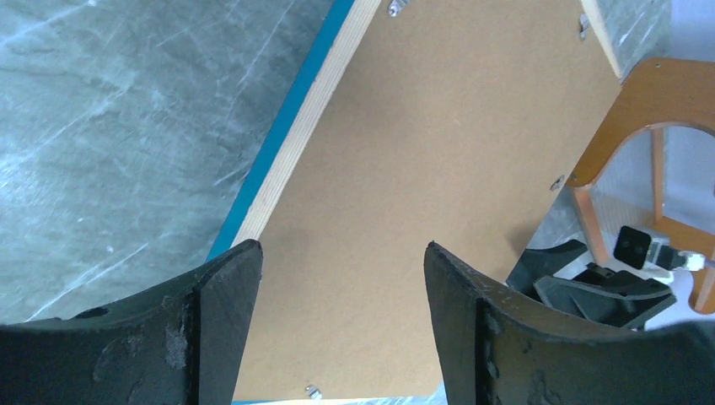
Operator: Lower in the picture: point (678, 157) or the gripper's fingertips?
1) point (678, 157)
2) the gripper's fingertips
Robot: 2
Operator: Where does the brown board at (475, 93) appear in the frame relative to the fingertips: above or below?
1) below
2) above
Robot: 2
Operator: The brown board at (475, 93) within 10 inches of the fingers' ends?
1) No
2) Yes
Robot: 2
